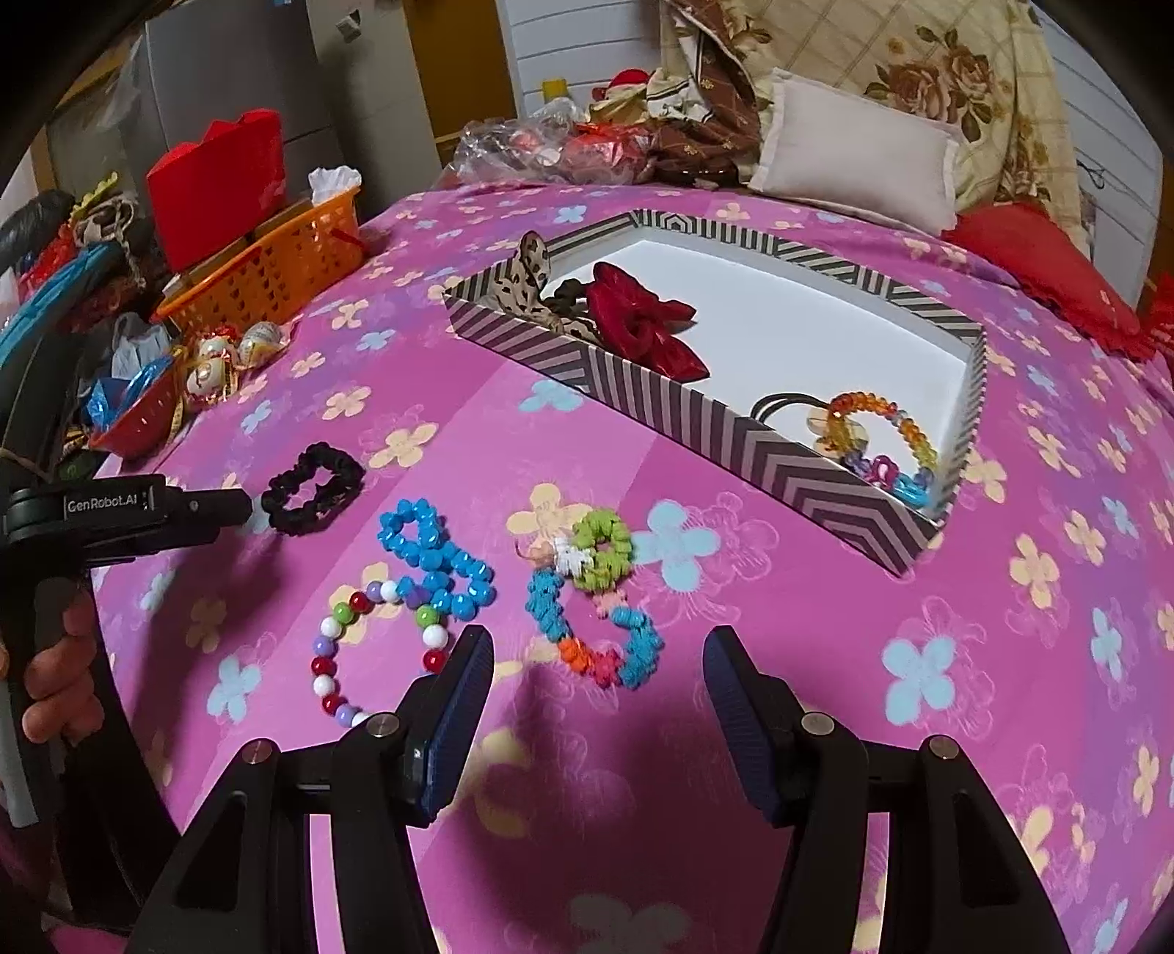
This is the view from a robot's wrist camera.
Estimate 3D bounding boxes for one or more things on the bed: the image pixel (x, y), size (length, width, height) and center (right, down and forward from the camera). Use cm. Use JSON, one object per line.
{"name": "blue beaded bracelet", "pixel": [415, 532], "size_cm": [7.2, 3.6, 1.5], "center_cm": [-6.9, 3.2, 18.0]}

